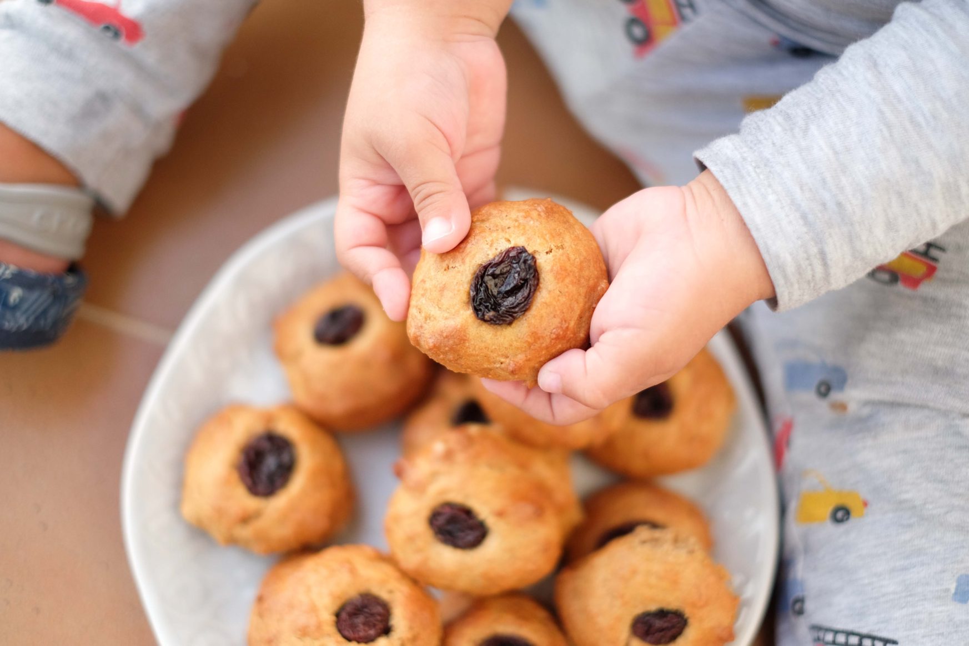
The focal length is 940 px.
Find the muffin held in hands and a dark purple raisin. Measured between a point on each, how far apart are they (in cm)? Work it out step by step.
Muffin held in hands: at (508, 292), depth ≈ 24.5 cm
Dark purple raisin: at (504, 286), depth ≈ 24.5 cm
Difference in the image plane ≈ 0.2 cm
Depth difference = 24.5 − 24.5 = 0.0 cm
Total distance = √(difference in the image plane² + depth difference²) = √(0.2² + 0.0²) = 0.2 cm
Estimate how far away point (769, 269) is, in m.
0.254
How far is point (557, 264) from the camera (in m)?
0.249
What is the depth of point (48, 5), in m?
0.320
